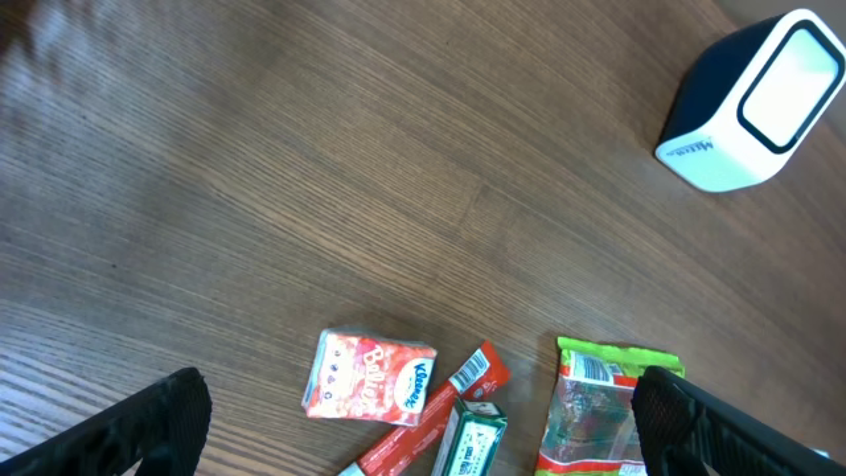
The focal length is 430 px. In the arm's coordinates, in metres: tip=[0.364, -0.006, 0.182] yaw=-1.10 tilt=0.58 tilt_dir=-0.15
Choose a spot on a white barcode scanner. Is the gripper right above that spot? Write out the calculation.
White barcode scanner: pixel (762, 83)
Going straight down, the gripper lands at: (314, 292)
Offset right in the image ≈ 0.320 m
Offset up in the image ≈ 0.156 m
Image right, in the arm's axes = (cos(yaw), sin(yaw)) = (cos(-1.10), sin(-1.10)) = (0.454, -0.891)
Image up, in the arm's axes = (-sin(yaw), cos(yaw)) = (0.891, 0.454)
Move = offset right × image right + offset up × image up = 0.320 × (0.454, -0.891) + 0.156 × (0.891, 0.454) = (0.284, -0.214) m
New position = tip + move = (0.364, -0.006) + (0.284, -0.214) = (0.648, -0.220) m
Distance to move = √(0.284² + (-0.214)²) = 0.356 m
Lined up (within 0.02 m)? 0.356 ≥ 0.02, so no
